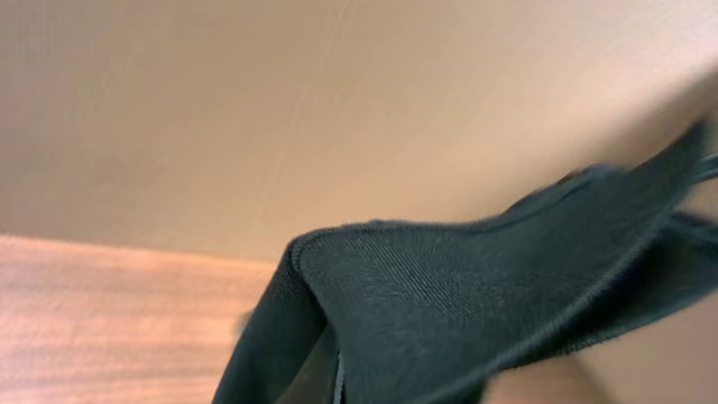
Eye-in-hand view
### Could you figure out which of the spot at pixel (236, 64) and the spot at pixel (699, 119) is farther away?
The spot at pixel (699, 119).

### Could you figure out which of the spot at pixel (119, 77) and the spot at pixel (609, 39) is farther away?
The spot at pixel (609, 39).

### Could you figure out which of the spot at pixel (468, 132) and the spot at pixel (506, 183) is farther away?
The spot at pixel (506, 183).

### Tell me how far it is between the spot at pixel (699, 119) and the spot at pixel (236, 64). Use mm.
About 942 mm.

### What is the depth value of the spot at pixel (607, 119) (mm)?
About 706 mm.

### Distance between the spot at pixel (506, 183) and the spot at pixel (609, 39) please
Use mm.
About 298 mm.

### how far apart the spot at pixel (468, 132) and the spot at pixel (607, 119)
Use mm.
About 302 mm.

